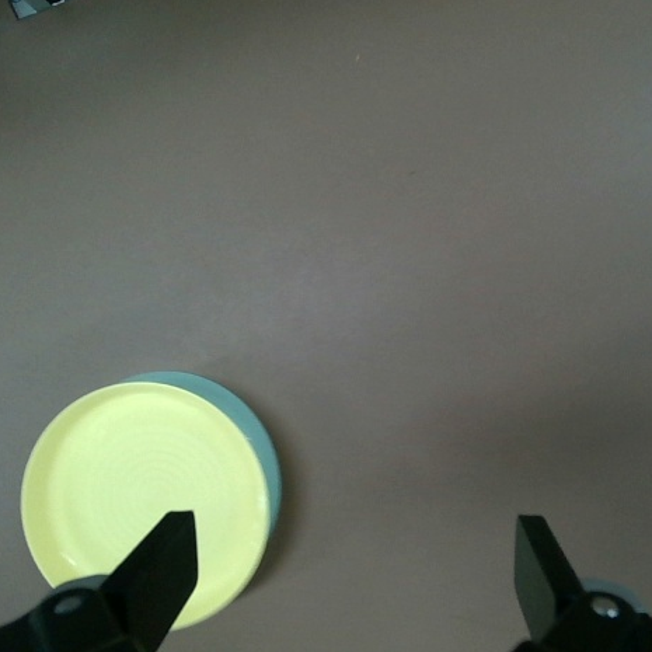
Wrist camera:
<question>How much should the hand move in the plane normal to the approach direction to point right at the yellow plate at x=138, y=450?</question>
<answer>left by 0.183 m and down by 0.059 m</answer>
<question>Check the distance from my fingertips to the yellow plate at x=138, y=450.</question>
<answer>0.306 m</answer>
